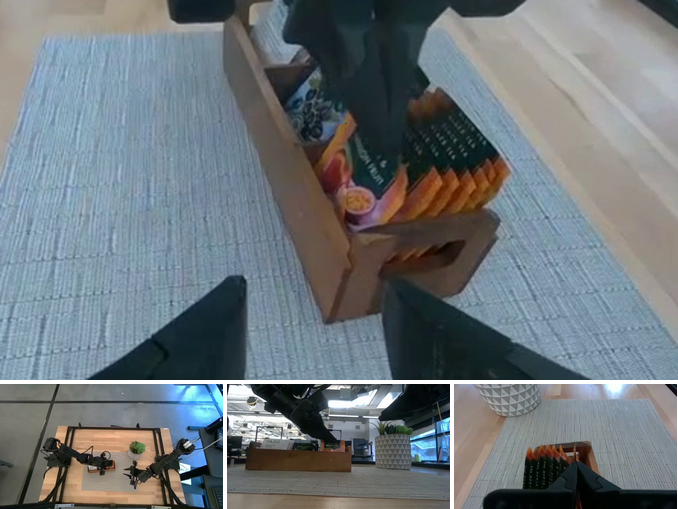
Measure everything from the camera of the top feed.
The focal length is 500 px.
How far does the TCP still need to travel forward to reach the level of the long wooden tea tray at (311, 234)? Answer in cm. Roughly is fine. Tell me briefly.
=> The long wooden tea tray at (311, 234): 14 cm.
